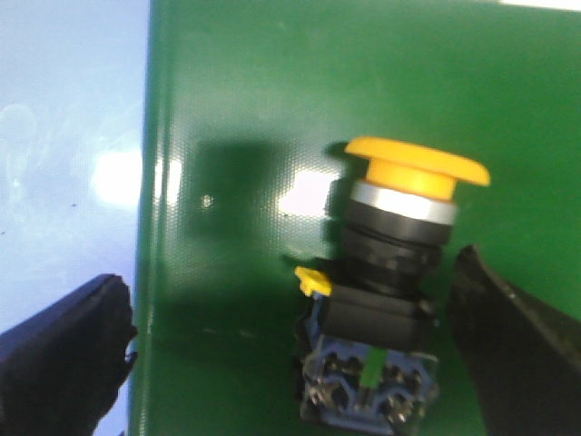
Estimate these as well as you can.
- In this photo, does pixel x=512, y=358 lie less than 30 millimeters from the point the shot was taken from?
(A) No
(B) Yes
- (A)
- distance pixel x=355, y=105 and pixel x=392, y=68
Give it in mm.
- 17 millimeters
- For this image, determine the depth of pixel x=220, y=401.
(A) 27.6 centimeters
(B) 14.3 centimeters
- (B)
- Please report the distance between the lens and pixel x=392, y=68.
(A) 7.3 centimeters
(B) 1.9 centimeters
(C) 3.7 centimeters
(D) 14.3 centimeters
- (D)
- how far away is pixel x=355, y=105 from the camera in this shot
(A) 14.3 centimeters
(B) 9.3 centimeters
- (A)
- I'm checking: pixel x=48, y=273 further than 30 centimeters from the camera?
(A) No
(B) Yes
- (A)
